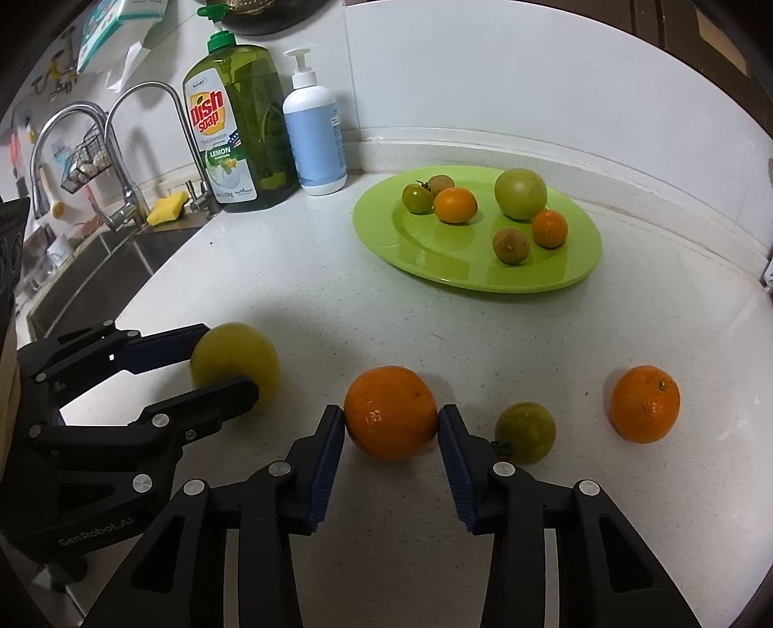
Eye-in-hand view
If the camera moved only as far as the orange at pixel column 390, row 410 is away, would it still fall short of the yellow sponge at pixel column 167, row 208? Return JSON.
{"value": "yes"}
To make the orange at pixel column 390, row 410 bump the yellow sponge at pixel column 167, row 208 by a sideways shove, should the shove go rightward or leftward, as the camera sees it? Return JSON.
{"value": "leftward"}
To shift a zoomed-in viewing window from the orange at pixel column 390, row 410 over to the yellow sponge at pixel column 167, row 208, would the window move left or right? Return JSON.
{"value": "left"}
Suppose someone stood far beyond both objects, looking straight back toward the camera. Which would be nearer to them, the orange at pixel column 390, row 410 or the yellow sponge at pixel column 167, row 208? Return JSON.
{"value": "the yellow sponge"}
